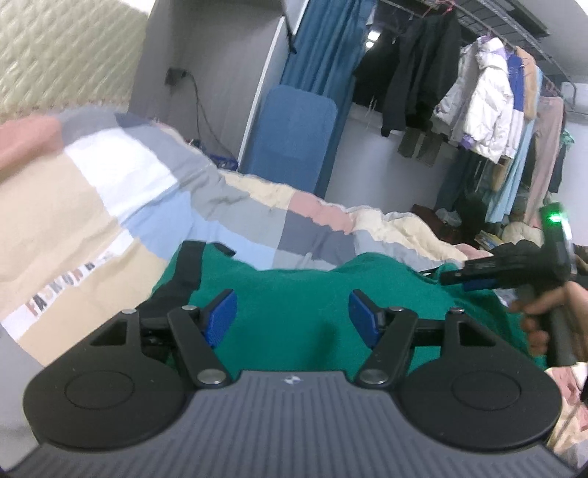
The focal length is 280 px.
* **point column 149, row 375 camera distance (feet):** 0.2
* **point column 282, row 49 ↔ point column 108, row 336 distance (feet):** 6.5
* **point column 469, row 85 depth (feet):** 4.4
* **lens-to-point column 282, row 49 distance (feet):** 5.2
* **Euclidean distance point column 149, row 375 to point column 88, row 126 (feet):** 1.9
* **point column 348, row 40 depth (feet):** 6.7
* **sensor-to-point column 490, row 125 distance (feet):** 4.0
